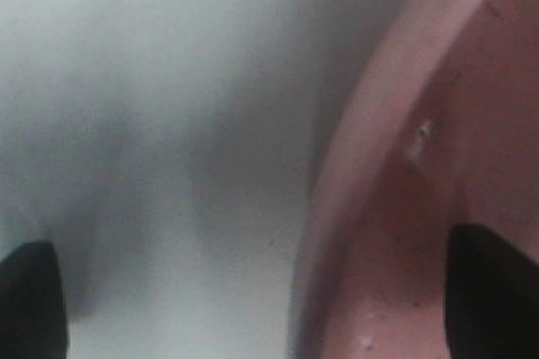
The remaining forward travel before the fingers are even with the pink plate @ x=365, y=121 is 0.7 cm.
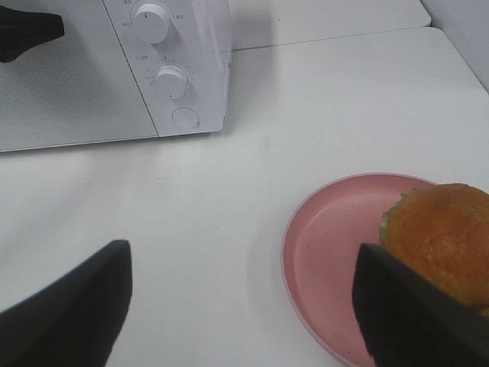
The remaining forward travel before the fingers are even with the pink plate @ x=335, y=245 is 23.2 cm.
